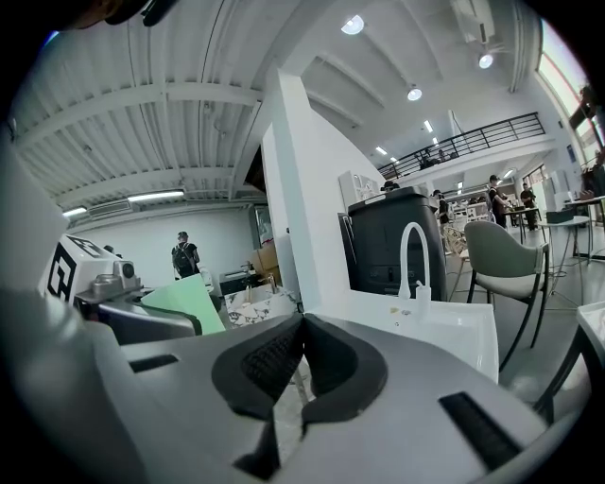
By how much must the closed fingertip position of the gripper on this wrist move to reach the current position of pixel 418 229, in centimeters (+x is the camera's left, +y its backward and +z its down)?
(-34.9, -25.7, -9.5)

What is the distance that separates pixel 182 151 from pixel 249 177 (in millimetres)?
1334

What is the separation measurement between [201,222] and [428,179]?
7.071 metres

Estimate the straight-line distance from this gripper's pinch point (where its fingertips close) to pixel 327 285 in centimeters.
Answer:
67.8

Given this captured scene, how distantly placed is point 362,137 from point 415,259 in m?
6.447

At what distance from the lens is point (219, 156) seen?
2098mm

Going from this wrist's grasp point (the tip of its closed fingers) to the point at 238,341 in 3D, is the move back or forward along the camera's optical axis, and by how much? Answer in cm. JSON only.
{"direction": "back", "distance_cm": 4.6}

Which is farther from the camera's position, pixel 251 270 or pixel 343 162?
pixel 343 162

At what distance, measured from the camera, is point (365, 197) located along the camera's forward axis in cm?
223.2

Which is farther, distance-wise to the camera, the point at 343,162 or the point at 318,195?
the point at 343,162

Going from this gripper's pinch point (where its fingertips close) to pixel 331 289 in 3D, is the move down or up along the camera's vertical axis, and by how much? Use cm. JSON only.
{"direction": "down", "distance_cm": 20.6}

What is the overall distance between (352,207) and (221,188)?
3520 millimetres

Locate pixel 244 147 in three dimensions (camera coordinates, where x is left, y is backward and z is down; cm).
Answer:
(89.4, -179.9, -141.2)

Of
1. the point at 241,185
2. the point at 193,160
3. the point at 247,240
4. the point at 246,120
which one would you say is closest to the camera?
the point at 246,120

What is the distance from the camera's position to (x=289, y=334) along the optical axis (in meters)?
0.085

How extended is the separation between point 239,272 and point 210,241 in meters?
2.206

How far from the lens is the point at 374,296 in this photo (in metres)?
0.657

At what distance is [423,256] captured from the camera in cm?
63.4

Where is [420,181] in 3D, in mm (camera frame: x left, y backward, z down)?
(-3945, -3880, -2088)

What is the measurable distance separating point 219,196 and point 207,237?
1.202m

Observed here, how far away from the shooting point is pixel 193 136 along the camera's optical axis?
143.2cm

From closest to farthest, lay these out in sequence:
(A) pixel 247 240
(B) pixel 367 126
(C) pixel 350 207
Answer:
(C) pixel 350 207, (A) pixel 247 240, (B) pixel 367 126

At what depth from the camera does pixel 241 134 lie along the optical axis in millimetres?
1696

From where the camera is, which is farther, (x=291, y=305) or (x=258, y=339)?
(x=291, y=305)

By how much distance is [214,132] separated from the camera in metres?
1.525

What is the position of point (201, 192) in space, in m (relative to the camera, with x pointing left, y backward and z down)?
(2.647, -3.103, -1.305)

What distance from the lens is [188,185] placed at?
8.477 feet
